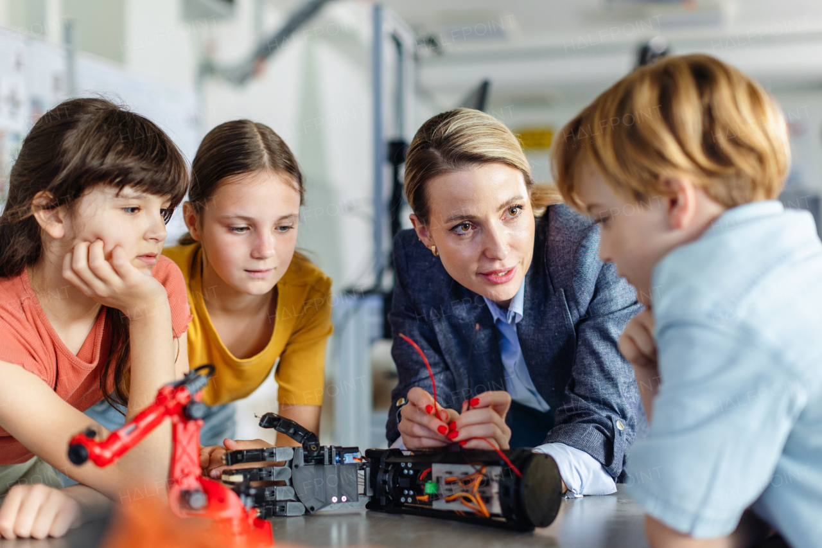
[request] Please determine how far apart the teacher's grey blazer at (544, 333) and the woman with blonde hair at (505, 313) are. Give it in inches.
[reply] About 2.6 inches
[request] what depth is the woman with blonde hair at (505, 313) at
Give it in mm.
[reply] About 1115 millimeters
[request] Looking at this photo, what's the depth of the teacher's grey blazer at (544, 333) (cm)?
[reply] About 106.7 centimeters
